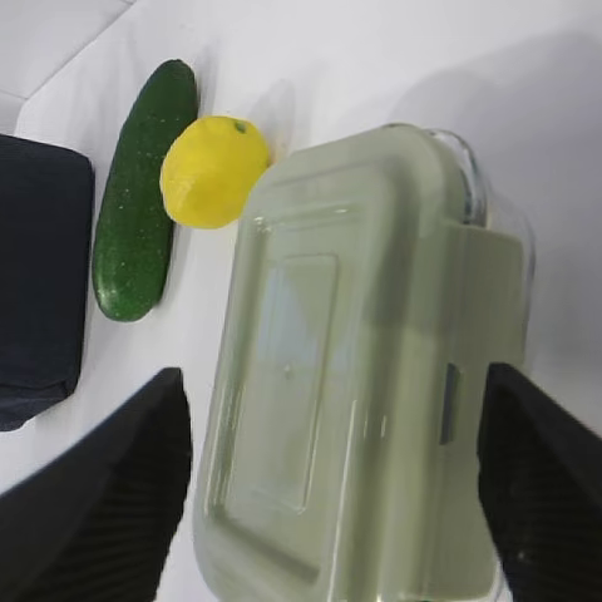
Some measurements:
Is the pointing axis of your fingers within 0.88 in of the lunch box at (x=358, y=378)? (Y/N)

Y

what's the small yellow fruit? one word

Lemon

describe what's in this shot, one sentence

A pale green lidded container sits between two dark gripper fingers on a white surface, with a lemon, a long dark green vegetable that looks like a cucumber, and a black boxy object nearby.

Can you tell how far the lunch box at (x=358, y=378) is from the camera? [inches]

Roughly 5.8 in

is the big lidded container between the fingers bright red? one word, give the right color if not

Green

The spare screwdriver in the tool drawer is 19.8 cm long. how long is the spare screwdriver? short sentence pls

The spare screwdriver is 19.8 cm long.

